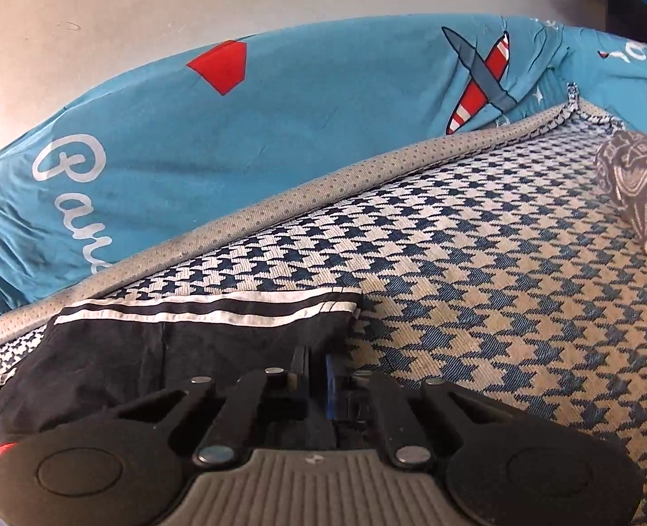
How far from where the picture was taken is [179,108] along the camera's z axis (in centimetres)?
26.4

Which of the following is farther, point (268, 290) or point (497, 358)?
point (268, 290)

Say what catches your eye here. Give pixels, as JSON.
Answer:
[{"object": "dark patterned garment", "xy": [640, 189]}]

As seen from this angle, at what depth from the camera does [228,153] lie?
28.8cm

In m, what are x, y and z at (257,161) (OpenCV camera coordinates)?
(-0.060, -0.094, 0.297)

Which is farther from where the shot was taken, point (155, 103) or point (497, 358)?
point (155, 103)

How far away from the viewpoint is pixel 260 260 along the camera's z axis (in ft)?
0.808

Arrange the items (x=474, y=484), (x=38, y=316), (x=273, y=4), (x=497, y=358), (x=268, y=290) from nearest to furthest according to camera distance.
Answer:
1. (x=474, y=484)
2. (x=497, y=358)
3. (x=268, y=290)
4. (x=38, y=316)
5. (x=273, y=4)

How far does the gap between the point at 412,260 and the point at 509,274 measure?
6.5 cm

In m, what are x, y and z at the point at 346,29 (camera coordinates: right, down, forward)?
(0.026, -0.250, 0.296)

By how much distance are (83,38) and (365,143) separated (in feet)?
1.150

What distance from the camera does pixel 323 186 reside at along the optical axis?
0.985 ft

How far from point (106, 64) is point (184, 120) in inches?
6.02

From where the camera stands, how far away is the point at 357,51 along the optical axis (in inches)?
11.77

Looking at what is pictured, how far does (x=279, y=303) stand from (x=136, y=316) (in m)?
0.109

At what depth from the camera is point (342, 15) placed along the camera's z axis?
0.339m

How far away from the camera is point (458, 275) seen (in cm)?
19.9

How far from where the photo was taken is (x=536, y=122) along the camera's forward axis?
35.6cm
